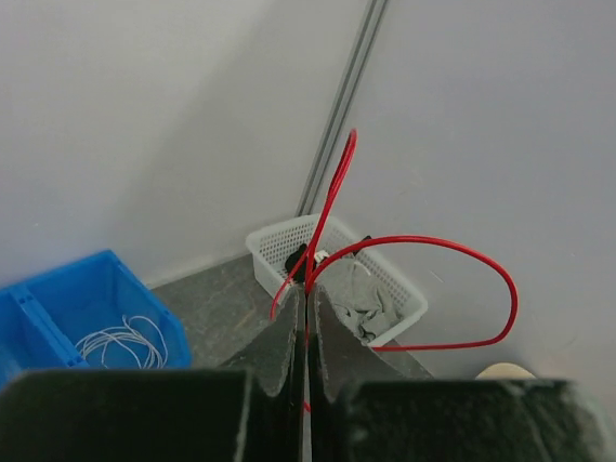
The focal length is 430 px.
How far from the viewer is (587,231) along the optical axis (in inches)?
25.73

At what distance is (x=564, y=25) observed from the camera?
2.004ft

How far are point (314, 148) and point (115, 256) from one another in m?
0.48

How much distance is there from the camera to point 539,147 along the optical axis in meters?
0.67

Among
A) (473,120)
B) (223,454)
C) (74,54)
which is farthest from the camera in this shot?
(473,120)

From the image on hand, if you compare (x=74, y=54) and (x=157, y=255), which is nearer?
(x=74, y=54)

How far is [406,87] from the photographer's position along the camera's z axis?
81.3 cm

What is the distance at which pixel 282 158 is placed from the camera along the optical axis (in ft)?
3.00

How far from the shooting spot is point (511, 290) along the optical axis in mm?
739

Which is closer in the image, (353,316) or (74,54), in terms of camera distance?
(74,54)

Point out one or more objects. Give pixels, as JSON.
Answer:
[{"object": "red wire", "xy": [437, 241]}]

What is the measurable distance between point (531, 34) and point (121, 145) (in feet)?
2.12

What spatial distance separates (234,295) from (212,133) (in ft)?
1.11

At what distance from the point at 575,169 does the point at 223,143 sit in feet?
1.92

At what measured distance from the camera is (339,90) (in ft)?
2.95

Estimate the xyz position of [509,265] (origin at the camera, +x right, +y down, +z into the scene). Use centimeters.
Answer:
(36.2, 6.2, 75.5)

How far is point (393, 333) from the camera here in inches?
31.18

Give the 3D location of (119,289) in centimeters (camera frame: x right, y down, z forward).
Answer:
(-32.8, 10.2, 73.7)
